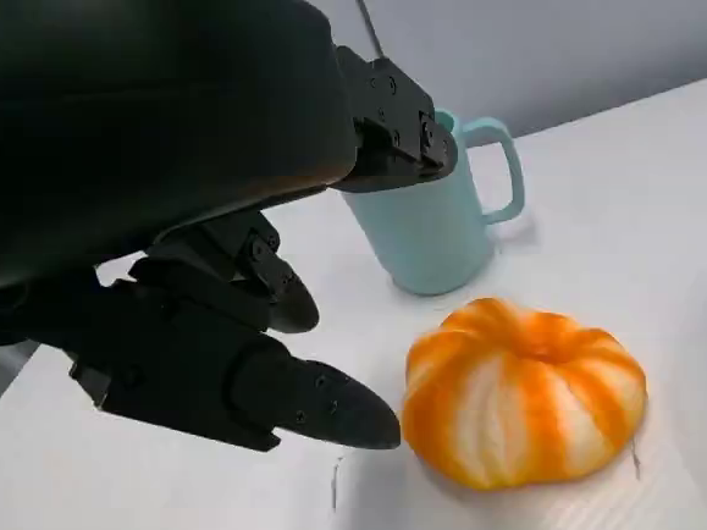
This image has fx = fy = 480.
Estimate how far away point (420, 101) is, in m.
0.143
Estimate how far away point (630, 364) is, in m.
0.202
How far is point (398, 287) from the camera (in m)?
0.348
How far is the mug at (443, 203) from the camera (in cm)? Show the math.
True size ≈ 10.7 cm
Edges: (380, 261), (512, 142)
Apparent size = sqrt((512 - 380)^2 + (261 - 142)^2) = 178 px
Distance = focal length * true size / apparent size = 480 * 10.7 / 178 = 28.9 cm
